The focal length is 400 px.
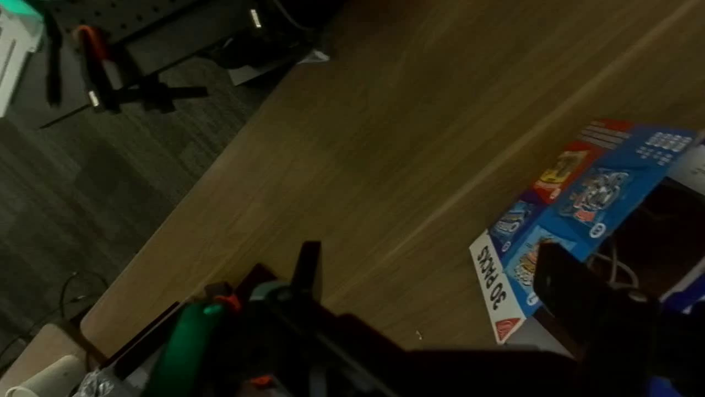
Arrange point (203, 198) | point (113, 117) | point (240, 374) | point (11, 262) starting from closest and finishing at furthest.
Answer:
point (240, 374)
point (203, 198)
point (113, 117)
point (11, 262)

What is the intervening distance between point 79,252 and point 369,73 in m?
1.789

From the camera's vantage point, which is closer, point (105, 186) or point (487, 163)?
point (487, 163)

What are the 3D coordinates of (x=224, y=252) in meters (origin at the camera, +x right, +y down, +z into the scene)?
(-0.224, 0.090, 0.697)

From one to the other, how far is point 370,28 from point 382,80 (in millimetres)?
67

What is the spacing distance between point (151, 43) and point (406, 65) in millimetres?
328

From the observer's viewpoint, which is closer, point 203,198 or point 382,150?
point 382,150

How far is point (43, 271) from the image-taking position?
6.087 feet

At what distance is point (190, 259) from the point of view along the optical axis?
0.720m

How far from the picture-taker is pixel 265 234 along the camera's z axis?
0.667 meters

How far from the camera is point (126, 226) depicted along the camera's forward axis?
168.0 cm

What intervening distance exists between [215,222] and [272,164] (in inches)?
6.04

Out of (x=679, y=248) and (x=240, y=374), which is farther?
(x=679, y=248)

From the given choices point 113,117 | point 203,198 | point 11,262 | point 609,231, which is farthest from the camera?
point 11,262

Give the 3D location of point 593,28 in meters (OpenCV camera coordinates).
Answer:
(0.287, -0.206, 0.485)

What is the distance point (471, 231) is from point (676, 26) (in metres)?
0.341

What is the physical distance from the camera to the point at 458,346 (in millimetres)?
657

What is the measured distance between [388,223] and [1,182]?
1932 millimetres

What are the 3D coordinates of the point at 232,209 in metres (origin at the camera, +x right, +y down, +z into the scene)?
(-0.202, 0.014, 0.667)

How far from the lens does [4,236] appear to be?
1834mm

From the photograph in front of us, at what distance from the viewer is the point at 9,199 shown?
1762 millimetres

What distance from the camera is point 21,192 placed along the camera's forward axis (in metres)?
1.737

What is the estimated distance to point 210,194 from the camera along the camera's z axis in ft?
2.195
